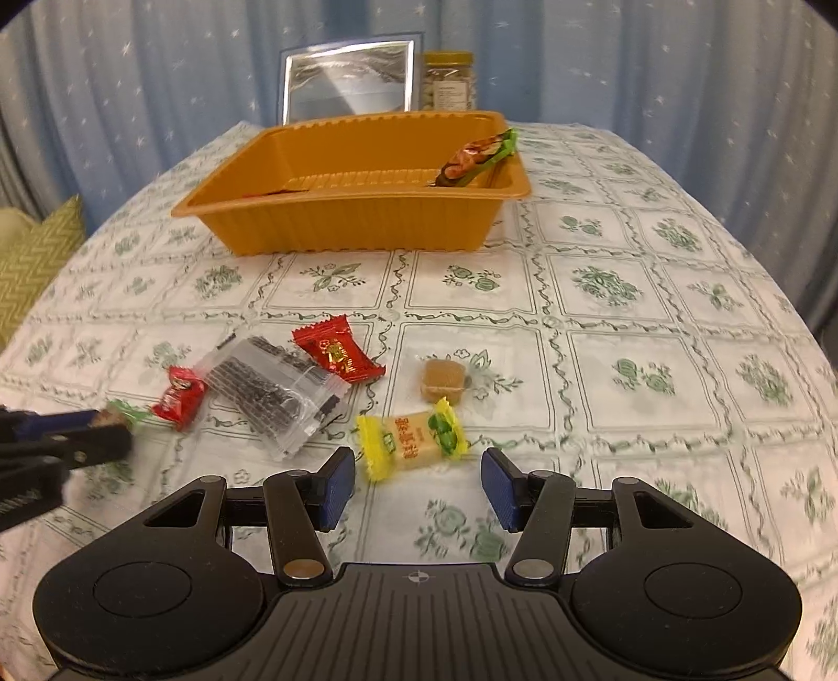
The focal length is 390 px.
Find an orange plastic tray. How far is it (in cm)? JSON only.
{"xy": [365, 173], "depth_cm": 39.7}
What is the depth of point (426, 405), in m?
0.194
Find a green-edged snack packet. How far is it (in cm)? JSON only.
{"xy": [481, 154], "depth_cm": 26.2}
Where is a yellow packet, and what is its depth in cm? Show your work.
Pixel: (426, 438)
Edge pixels: (362, 450), (460, 425)
Size in the image = sqrt((460 - 362)^2 + (450 - 425)^2) = 101 px
Real size ≈ 4.5 cm
Depth = focal length * real size / size in the image = 390 * 4.5 / 101 = 17.4 cm
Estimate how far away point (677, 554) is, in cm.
5.3
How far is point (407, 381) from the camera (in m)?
0.205
